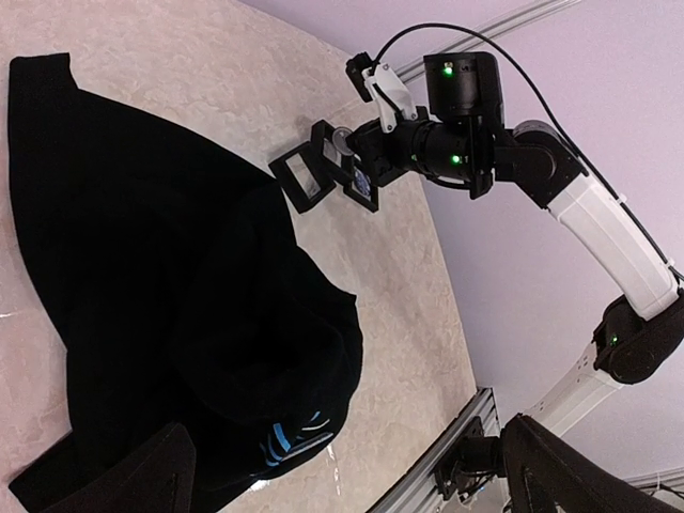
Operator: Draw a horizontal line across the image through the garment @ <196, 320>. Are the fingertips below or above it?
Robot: Below
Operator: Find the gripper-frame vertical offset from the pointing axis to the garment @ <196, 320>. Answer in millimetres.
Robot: Down 51 millimetres
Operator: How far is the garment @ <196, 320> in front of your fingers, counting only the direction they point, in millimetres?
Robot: Approx. 131 millimetres
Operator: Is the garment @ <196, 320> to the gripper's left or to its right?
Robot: Left
